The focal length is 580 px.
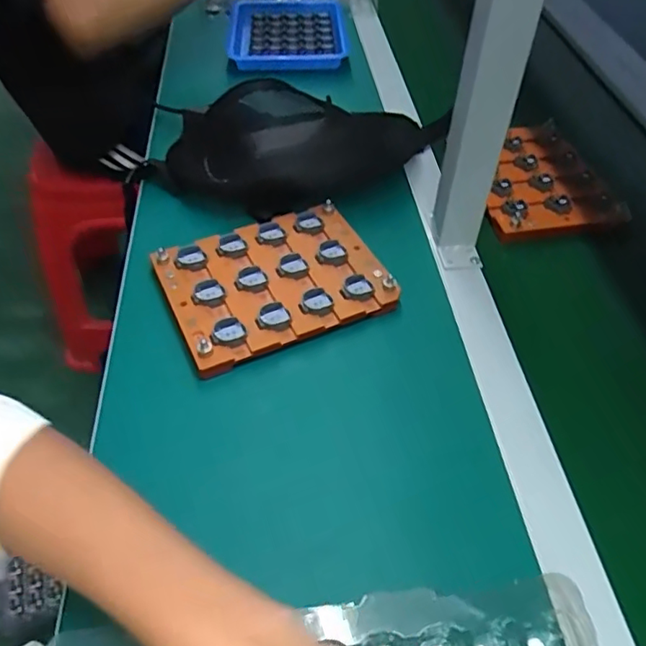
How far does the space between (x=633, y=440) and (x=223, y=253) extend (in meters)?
0.50

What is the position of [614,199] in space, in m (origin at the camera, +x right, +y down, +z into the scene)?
(0.332, -0.141, 0.659)

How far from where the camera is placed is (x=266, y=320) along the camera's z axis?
0.49 m

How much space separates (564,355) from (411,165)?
27.0 centimetres

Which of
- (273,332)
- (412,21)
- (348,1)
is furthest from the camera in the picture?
(412,21)

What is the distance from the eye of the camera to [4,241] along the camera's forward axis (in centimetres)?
145.0

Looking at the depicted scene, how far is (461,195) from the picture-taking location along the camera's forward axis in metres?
0.54

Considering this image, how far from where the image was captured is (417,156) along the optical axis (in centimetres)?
68.0

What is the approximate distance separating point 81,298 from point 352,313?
3.422ft

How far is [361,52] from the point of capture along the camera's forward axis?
2.936ft

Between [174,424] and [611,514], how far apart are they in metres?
0.51

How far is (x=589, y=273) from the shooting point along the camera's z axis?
0.62 metres

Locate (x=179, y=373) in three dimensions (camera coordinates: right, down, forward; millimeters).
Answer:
(-131, 47, 531)

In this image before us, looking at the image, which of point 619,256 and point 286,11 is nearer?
point 619,256

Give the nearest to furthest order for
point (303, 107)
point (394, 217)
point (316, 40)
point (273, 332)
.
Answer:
point (273, 332) → point (394, 217) → point (303, 107) → point (316, 40)

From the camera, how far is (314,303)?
0.50 meters

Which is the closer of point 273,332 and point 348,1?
point 273,332

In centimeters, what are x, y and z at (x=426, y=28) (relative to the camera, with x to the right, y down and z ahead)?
(23.0, -65.4, 128.4)

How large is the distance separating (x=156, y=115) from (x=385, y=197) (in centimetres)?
36.2

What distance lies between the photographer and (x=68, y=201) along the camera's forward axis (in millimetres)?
1077

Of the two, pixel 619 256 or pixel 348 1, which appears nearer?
pixel 619 256

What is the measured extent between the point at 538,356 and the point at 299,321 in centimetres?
29.5

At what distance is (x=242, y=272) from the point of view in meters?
0.53
